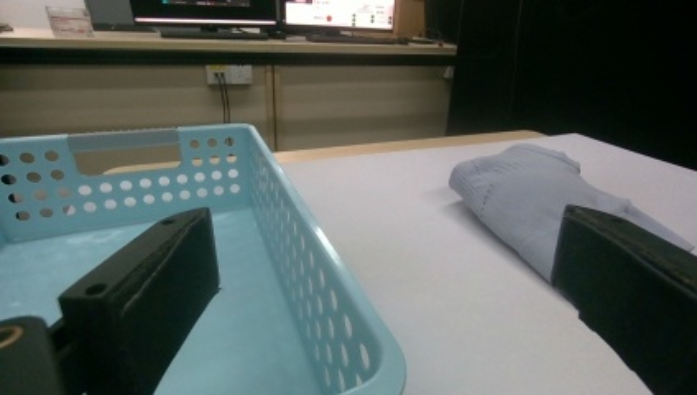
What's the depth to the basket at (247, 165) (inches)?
That's 13 in.
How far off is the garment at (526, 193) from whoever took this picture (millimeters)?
Roughly 322 mm.
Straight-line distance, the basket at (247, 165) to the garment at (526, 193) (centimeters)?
It comes to 26 cm.
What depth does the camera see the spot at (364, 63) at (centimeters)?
That's 121 cm.
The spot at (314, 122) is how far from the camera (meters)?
About 1.61 m from the camera.
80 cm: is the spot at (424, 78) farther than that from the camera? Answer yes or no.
yes
